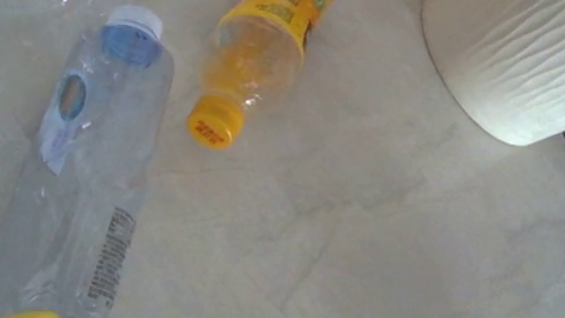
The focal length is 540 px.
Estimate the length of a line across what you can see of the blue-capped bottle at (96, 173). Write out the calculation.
True size ≈ 5.6 cm
Edges: (29, 154), (145, 188)
Size in the image = sqrt((145 - 29)^2 + (188 - 154)^2) = 121 px
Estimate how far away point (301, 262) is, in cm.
35.9
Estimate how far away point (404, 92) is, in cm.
52.0
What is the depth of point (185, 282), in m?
0.303
